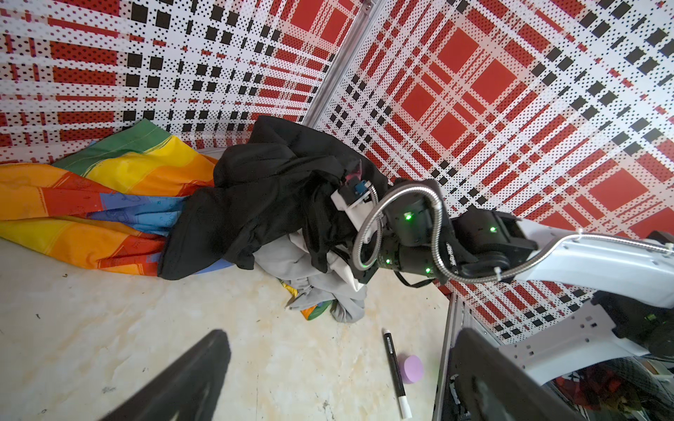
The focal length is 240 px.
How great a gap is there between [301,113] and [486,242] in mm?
682

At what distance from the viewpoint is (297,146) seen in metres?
0.447

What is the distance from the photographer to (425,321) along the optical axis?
63.0 cm

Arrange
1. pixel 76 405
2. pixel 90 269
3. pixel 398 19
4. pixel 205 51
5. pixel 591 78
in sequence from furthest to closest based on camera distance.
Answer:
pixel 398 19 → pixel 591 78 → pixel 205 51 → pixel 90 269 → pixel 76 405

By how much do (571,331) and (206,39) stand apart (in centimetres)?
75.6

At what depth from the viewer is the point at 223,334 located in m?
0.097

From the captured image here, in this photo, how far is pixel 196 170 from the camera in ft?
1.528

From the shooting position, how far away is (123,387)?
0.271m

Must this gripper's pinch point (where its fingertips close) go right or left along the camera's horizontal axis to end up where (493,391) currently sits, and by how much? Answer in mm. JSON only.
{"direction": "right", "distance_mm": 47}

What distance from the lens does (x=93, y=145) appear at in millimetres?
386

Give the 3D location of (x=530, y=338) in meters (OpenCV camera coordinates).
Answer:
(0.328, 0.212, 0.408)

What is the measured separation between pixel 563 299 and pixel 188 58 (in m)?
1.044

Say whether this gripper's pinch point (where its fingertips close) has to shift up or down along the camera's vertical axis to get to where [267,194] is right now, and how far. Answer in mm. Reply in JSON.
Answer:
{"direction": "up", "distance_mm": 71}

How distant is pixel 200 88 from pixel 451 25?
60.2cm

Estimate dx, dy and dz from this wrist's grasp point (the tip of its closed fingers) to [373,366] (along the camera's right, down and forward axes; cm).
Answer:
(6.4, 23.9, 36.9)

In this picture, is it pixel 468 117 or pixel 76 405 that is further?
pixel 468 117

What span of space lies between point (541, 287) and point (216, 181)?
0.866 meters

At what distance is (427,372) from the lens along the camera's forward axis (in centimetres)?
52.6

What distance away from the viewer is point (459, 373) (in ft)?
0.300

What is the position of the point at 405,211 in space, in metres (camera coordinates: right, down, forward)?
(0.072, 0.003, 0.267)

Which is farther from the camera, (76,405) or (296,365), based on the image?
(296,365)

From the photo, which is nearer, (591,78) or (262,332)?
(262,332)

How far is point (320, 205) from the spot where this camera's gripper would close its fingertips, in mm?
291

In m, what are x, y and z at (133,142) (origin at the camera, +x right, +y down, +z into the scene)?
(-0.371, -0.109, 0.420)

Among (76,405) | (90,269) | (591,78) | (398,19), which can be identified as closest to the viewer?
(76,405)

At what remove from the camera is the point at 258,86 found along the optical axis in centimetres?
58.7

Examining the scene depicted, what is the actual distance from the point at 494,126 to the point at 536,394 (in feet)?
2.251
